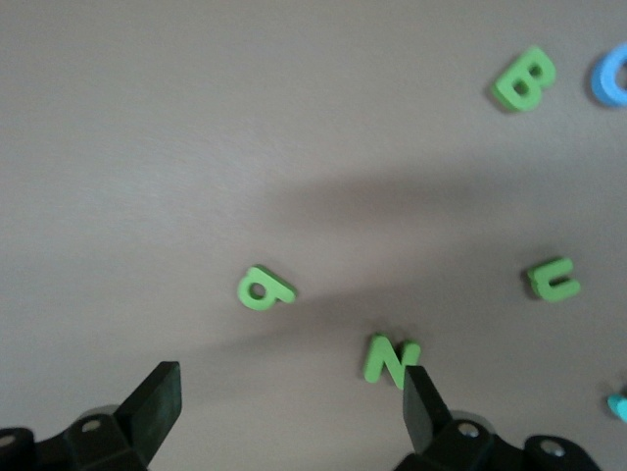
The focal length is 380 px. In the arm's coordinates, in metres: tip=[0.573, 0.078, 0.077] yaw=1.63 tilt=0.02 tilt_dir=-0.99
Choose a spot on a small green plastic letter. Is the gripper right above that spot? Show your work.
Small green plastic letter: pixel (279, 289)
Spot straight below the gripper: (303, 325)
Offset right in the image ≈ -0.013 m
Offset up in the image ≈ 0.026 m
Image right, in the arm's axes = (cos(yaw), sin(yaw)) = (cos(1.63), sin(1.63)) = (-0.059, 0.998)
Image up, in the arm's axes = (-sin(yaw), cos(yaw)) = (-0.998, -0.059)
Move = offset right × image right + offset up × image up = -0.013 × (-0.059, 0.998) + 0.026 × (-0.998, -0.059) = (-0.025, -0.015) m
New position = tip + move = (0.573, 0.078) + (-0.025, -0.015) = (0.548, 0.063) m
Length of the move = √((-0.025)² + (-0.015)²) = 0.029 m
Lined up (within 0.02 m)? 0.029 ≥ 0.02, so no
